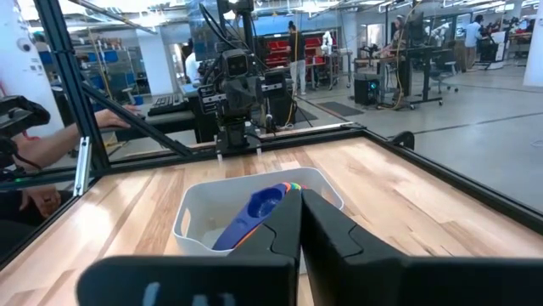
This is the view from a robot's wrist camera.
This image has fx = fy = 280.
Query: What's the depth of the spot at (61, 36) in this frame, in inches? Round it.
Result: 23 in.
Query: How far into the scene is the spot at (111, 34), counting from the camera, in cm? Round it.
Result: 365 cm.
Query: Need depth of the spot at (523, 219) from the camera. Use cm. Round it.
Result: 38 cm.
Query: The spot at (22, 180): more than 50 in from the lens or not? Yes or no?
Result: No.
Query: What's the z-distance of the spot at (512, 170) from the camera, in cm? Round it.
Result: 243 cm.
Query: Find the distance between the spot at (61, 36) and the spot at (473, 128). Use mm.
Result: 4225 mm.
